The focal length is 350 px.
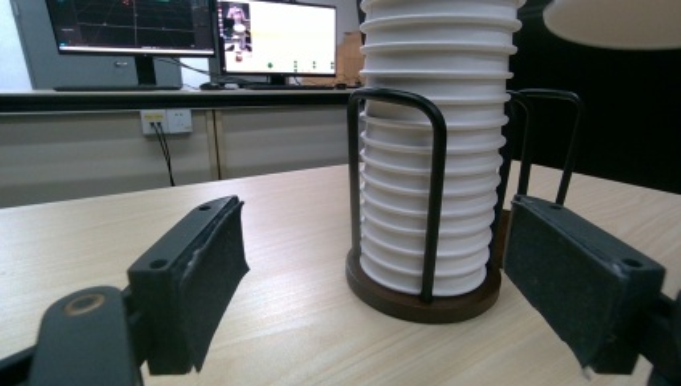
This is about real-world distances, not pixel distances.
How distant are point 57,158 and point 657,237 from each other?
5.038 feet

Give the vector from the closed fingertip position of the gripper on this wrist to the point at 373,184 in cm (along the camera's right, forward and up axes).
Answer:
(1.0, 9.6, 1.3)

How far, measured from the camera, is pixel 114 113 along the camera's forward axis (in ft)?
3.977

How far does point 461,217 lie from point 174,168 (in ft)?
4.558

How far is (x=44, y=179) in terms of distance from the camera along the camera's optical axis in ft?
3.858

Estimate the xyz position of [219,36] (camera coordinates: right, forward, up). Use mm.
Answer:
(-567, 1615, 732)

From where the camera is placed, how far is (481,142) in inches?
7.18

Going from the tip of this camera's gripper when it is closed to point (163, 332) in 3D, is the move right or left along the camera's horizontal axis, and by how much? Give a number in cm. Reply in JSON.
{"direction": "left", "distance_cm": 4.3}

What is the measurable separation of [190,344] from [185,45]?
1.807 metres

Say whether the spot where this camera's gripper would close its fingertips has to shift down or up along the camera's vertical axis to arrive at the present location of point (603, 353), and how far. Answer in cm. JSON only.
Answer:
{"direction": "down", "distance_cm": 1.9}

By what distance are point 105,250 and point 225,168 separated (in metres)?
1.225

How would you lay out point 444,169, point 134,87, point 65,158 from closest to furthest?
1. point 444,169
2. point 65,158
3. point 134,87

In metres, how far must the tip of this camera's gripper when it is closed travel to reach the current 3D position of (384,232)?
0.102

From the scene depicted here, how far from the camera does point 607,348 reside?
5.7cm

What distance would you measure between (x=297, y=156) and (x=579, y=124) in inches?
54.30

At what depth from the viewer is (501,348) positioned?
0.190 m

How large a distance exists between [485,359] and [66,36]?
1.818 m

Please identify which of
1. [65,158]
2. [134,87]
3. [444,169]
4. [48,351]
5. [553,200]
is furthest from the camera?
[134,87]

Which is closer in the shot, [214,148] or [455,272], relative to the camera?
[455,272]

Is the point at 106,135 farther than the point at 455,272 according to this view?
Yes

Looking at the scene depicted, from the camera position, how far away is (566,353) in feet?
0.614

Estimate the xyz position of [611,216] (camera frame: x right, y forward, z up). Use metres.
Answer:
(0.285, 0.365, -0.024)

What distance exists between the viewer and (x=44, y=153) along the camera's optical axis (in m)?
1.157

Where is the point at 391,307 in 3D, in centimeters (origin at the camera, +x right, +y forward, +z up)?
(3.0, 21.1, -6.9)

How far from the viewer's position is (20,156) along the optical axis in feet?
3.708

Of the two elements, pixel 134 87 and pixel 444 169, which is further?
pixel 134 87

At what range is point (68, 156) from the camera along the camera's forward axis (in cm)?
119.3
